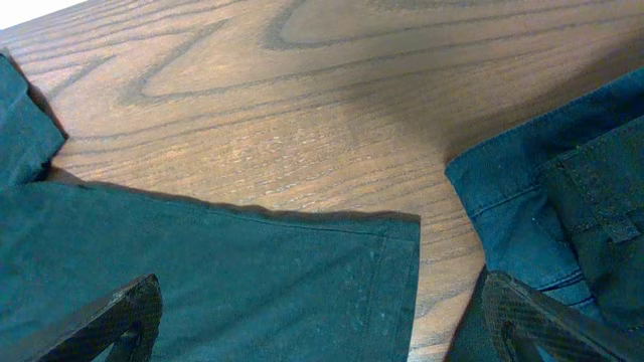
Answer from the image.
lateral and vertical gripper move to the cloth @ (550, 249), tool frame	132 mm to the right, 42 mm down
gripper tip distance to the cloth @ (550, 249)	160 mm
